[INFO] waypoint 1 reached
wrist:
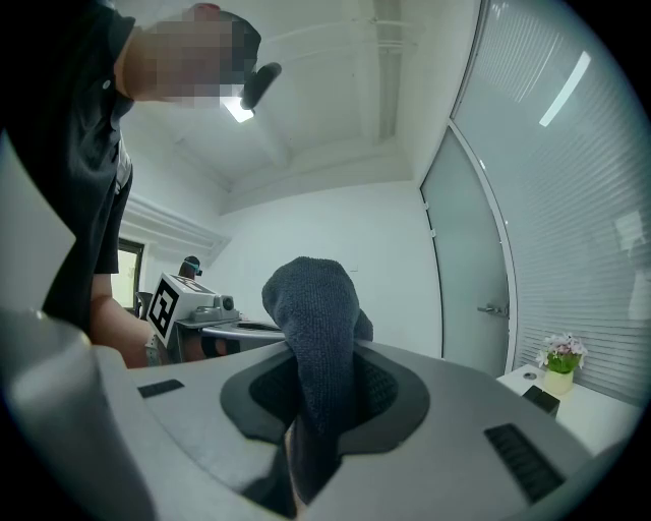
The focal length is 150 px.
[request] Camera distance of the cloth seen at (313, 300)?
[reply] 0.09m
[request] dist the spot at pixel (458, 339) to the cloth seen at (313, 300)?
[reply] 1.63m
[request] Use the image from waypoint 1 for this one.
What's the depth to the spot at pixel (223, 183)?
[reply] 2.38m
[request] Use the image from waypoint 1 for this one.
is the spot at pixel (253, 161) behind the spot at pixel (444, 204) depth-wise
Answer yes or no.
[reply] yes
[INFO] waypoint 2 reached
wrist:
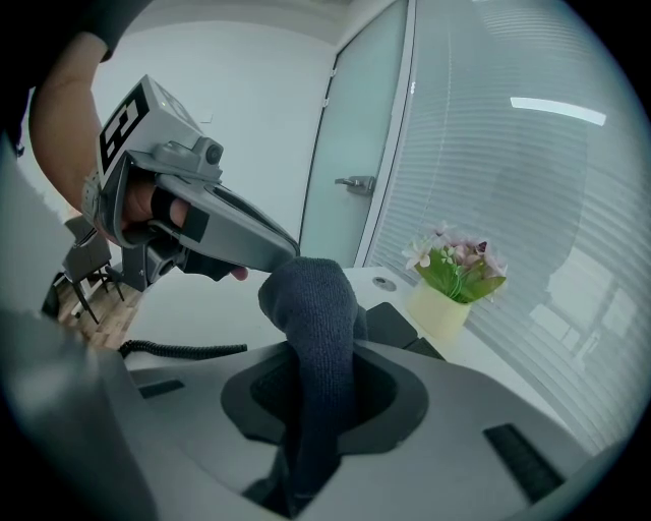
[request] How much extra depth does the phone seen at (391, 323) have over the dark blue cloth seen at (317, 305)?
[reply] 0.04m
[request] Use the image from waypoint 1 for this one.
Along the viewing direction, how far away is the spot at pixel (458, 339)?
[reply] 1.01m
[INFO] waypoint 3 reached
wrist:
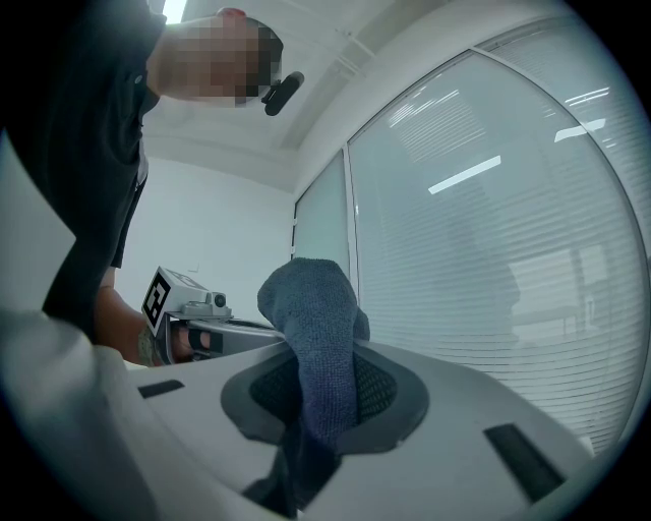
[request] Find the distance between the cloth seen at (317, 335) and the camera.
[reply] 0.07m
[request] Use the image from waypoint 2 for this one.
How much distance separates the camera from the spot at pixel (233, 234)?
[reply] 0.08m
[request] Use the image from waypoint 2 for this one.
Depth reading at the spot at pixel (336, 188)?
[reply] 0.84m
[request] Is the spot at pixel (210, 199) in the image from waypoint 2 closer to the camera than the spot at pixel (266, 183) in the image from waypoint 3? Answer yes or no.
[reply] yes
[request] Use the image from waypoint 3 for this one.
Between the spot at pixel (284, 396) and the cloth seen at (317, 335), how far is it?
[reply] 0.05m
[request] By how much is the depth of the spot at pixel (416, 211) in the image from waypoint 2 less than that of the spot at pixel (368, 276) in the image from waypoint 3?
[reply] 0.29m
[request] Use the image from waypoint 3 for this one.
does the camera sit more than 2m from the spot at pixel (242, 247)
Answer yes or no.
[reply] no
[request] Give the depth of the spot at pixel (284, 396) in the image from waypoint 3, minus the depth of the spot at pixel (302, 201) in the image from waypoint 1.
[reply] -1.92m
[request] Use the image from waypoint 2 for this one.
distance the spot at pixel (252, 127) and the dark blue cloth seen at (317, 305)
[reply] 1.43m
